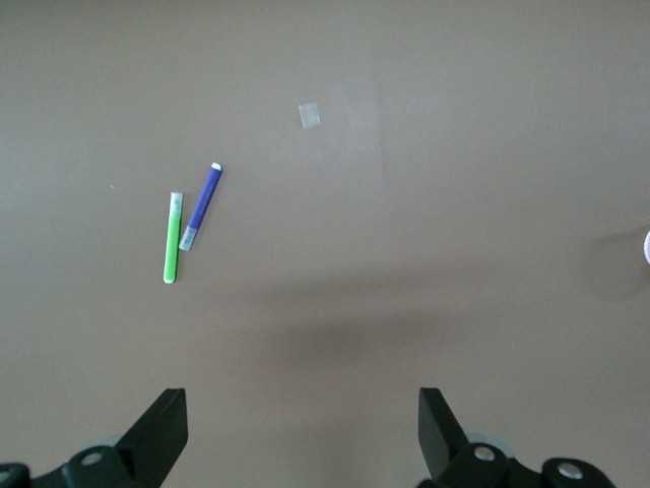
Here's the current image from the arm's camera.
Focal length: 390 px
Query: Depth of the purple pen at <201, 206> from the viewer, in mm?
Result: The camera is 541 millimetres from the purple pen at <201, 206>.
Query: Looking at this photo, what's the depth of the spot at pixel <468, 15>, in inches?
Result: Somewhere near 19.0 inches.
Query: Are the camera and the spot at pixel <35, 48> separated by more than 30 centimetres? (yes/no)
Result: Yes
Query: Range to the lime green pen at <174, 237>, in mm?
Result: I'd say 549 millimetres.
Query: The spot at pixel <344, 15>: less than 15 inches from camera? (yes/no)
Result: No
